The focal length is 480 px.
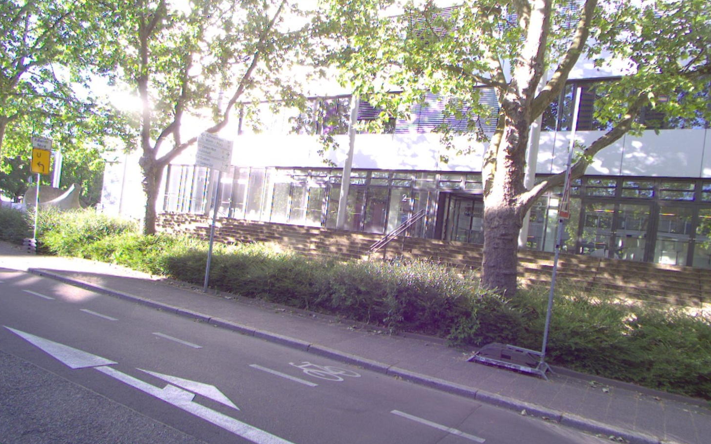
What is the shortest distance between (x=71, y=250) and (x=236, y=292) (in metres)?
6.83

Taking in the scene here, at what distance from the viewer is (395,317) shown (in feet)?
28.7

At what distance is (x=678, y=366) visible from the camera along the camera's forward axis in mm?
6757

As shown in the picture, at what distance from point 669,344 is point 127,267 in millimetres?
12540

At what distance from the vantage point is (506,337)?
7934 millimetres

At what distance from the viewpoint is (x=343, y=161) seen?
25395mm

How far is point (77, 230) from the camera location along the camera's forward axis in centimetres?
1456

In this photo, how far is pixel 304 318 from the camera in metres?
9.57

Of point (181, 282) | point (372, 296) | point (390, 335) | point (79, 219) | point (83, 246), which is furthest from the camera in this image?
point (79, 219)

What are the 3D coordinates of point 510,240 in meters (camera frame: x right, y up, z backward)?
(2.73, -0.31, -8.57)

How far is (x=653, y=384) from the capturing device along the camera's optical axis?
6.79 meters

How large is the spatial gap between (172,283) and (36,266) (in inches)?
148

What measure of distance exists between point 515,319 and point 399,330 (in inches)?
81.2

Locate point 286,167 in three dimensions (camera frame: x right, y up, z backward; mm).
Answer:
(-3907, 2936, -27559)

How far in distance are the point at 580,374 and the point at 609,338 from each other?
2.41 feet

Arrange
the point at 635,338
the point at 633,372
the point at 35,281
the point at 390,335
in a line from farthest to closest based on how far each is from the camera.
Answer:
1. the point at 35,281
2. the point at 390,335
3. the point at 635,338
4. the point at 633,372

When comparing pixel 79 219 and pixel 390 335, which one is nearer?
pixel 390 335

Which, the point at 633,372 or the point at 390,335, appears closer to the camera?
the point at 633,372

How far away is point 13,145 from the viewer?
20.9 metres

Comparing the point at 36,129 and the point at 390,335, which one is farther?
the point at 36,129

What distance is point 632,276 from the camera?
45.1 ft

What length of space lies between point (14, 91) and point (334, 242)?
530 inches

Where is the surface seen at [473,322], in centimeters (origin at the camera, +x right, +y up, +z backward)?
(199, -163, -814)
